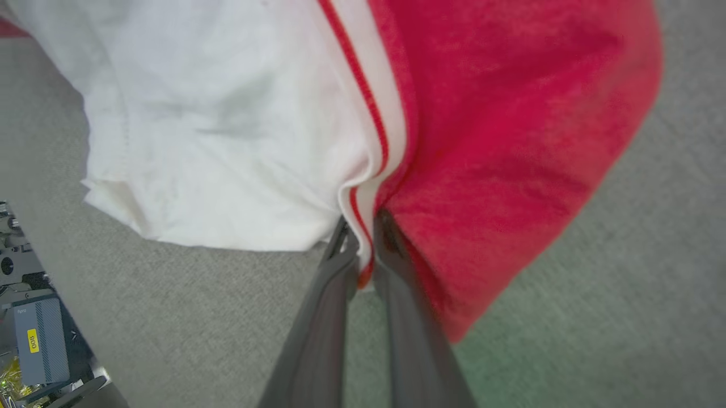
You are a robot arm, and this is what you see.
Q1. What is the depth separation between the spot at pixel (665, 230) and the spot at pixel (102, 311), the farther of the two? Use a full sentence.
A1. The spot at pixel (102, 311) is more remote from the camera than the spot at pixel (665, 230) by 0.05 m.

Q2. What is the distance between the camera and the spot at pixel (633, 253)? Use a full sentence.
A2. Seen from the camera, the spot at pixel (633, 253) lies at a depth of 0.08 m.

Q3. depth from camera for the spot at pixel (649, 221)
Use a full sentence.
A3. The spot at pixel (649, 221) lies at roughly 0.08 m from the camera.

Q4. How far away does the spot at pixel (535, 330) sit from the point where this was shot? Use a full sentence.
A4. Relative to the camera, the spot at pixel (535, 330) sits at a depth of 0.09 m.

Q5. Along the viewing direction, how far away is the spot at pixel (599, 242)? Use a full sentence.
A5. Relative to the camera, the spot at pixel (599, 242) sits at a depth of 0.09 m.

